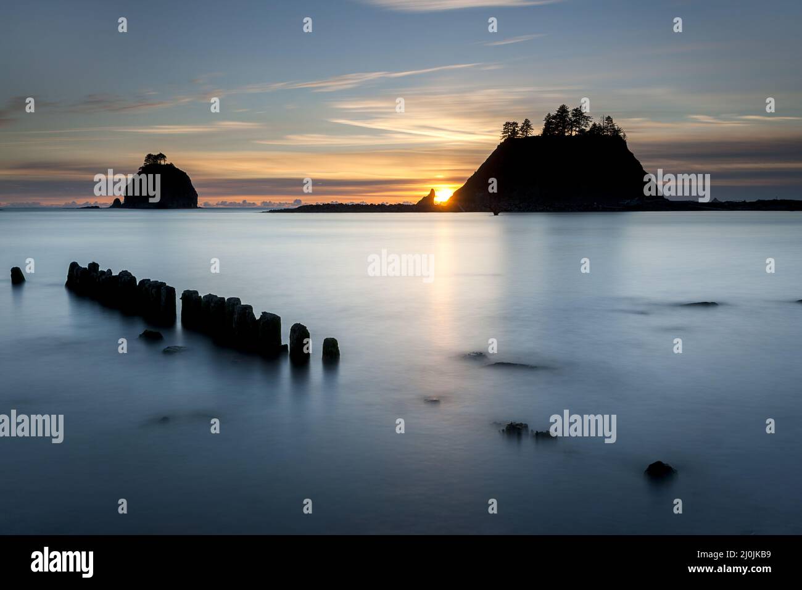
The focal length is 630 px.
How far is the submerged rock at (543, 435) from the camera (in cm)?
965.6
